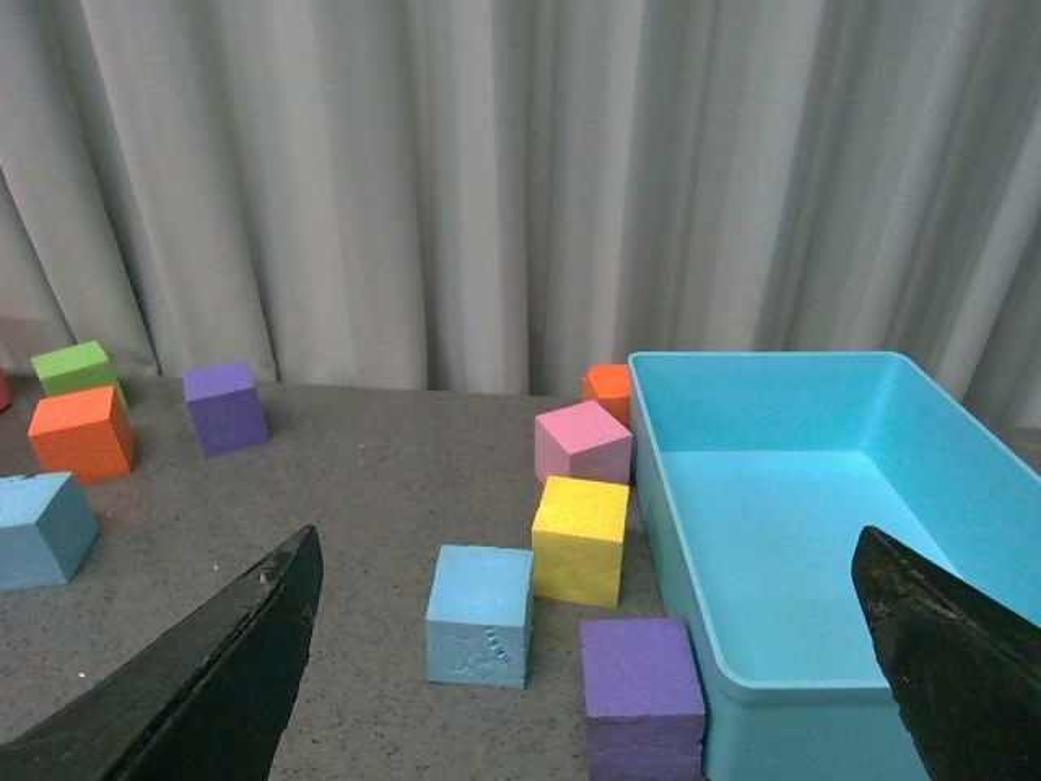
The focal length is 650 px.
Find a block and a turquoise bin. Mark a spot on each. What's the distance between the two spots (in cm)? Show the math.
Block: at (479, 610), depth ≈ 37.8 cm
Turquoise bin: at (771, 454), depth ≈ 60.3 cm
Difference across the image ≈ 26.8 cm
Depth difference = 60.3 - 37.8 = 22.5 cm
Total distance = √(difference across the image² + depth difference²) = √(26.8² + 22.5²) = 35.0 cm
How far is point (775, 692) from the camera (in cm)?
28.1
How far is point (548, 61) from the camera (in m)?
0.584
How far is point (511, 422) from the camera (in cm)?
65.9
